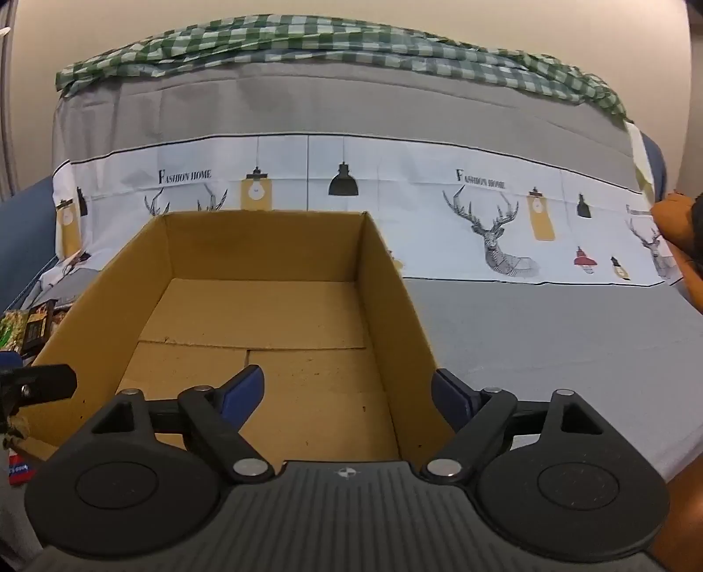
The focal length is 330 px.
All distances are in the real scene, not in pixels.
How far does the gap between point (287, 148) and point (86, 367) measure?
53.9cm

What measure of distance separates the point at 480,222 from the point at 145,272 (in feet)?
1.938

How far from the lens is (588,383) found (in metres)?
0.328

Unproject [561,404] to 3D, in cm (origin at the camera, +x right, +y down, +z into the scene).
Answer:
(6.1, 3.1, 7.6)

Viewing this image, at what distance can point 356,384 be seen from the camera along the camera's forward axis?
0.312 meters

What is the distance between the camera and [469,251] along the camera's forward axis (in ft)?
1.955

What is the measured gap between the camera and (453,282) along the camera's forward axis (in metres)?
0.517

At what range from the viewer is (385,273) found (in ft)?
1.022

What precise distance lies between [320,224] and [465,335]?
0.775 feet

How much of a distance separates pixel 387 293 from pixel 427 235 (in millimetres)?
349

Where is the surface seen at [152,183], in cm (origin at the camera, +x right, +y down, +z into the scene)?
(-43.0, -24.3, 59.0)

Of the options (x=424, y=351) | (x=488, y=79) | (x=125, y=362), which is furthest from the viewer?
(x=488, y=79)

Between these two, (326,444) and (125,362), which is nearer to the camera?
(326,444)

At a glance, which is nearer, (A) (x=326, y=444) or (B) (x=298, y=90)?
(A) (x=326, y=444)

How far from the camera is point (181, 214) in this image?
0.393m

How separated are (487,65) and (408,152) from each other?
32.3 centimetres

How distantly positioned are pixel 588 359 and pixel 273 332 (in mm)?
427

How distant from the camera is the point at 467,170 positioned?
620 millimetres

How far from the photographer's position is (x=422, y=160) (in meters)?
0.615

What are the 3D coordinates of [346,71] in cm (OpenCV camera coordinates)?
(-0.5, -46.1, 56.5)

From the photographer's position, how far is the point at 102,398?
0.697 ft

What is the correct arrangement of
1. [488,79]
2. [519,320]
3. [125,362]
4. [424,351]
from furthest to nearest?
1. [488,79]
2. [519,320]
3. [125,362]
4. [424,351]
